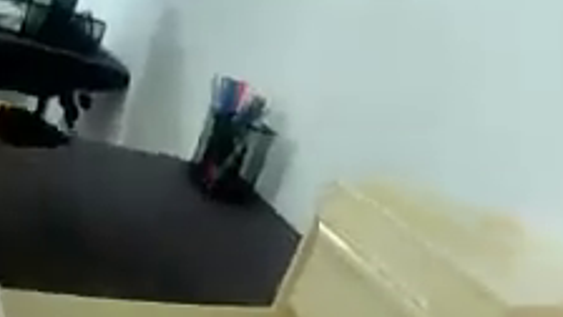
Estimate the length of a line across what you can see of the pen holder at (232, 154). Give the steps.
Real size ≈ 8.7 cm
Opposite edges: (198, 146), (262, 169)
Size in pixels = √((262 − 198)² + (169 − 146)²) = 68 px
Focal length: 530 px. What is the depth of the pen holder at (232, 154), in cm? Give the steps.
Depth = focal length × real size / size in pixels = 530 × 8.7 / 68 = 67.8 cm
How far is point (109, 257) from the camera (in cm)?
41.1
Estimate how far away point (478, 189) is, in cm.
45.5
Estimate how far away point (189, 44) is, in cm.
103.2
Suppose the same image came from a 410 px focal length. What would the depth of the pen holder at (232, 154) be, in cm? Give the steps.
Depth = focal length × real size / size in pixels = 410 × 8.7 / 68 = 52.5 cm
